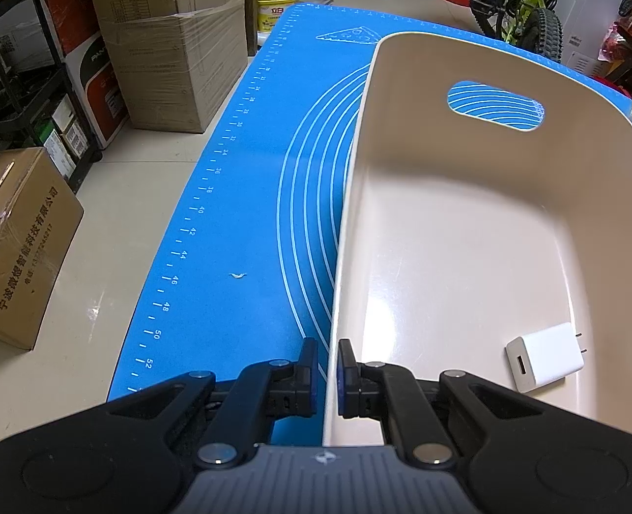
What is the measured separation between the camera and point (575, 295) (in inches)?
9.35

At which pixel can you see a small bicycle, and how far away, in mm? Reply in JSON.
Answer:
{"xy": [522, 2], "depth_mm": 690}

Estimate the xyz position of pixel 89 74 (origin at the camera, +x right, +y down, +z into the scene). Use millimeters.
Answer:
(-597, -477, 740)

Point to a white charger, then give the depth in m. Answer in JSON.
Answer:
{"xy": [545, 356], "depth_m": 0.194}

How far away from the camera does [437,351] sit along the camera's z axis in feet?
0.716

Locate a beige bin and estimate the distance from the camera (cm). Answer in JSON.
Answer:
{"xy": [497, 243], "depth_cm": 26.4}

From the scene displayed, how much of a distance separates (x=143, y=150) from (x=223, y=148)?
783 mm

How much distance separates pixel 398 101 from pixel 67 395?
2.595 feet

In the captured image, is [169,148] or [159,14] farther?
[169,148]

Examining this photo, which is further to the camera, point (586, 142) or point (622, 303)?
point (586, 142)

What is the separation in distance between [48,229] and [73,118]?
1.021 ft

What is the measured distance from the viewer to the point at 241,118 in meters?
0.321

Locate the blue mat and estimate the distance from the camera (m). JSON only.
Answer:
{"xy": [247, 212], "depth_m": 0.267}

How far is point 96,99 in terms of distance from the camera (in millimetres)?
810

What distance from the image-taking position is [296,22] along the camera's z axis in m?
0.429

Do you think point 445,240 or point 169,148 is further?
point 169,148

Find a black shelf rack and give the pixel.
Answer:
(1, 75)

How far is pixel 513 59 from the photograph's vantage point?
0.658 feet

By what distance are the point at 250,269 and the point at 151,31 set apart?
766 mm

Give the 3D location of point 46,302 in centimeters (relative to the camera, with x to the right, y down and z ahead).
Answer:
(-63.5, 10.6, 69.0)

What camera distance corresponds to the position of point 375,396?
0.099 meters

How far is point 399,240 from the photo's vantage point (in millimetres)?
260
